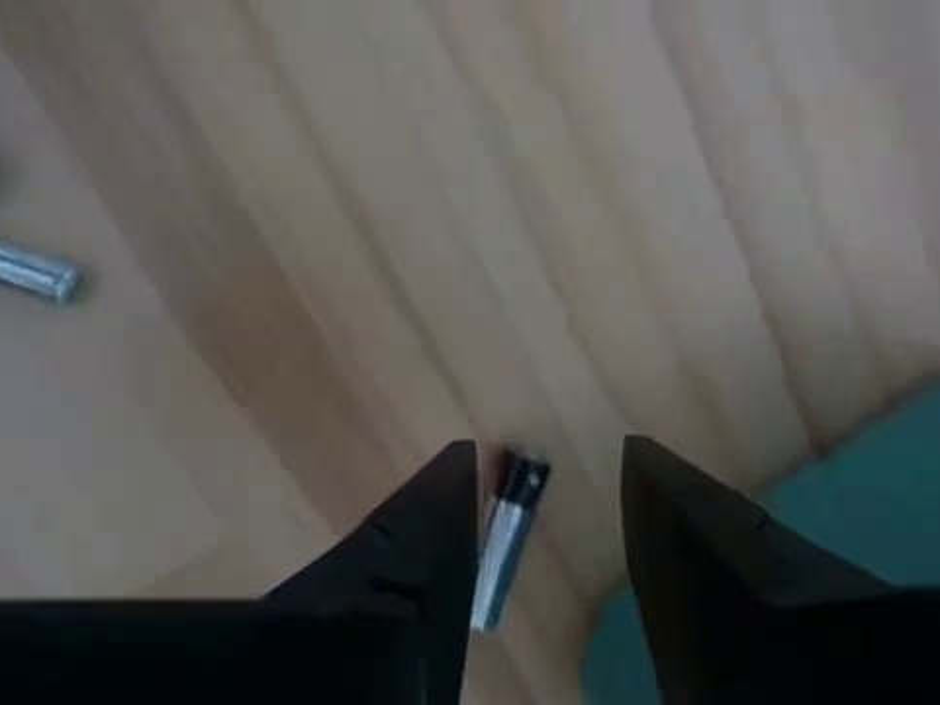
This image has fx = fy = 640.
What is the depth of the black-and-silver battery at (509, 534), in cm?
18.1
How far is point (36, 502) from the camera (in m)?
0.153
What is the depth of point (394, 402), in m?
0.168
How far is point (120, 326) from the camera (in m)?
0.151
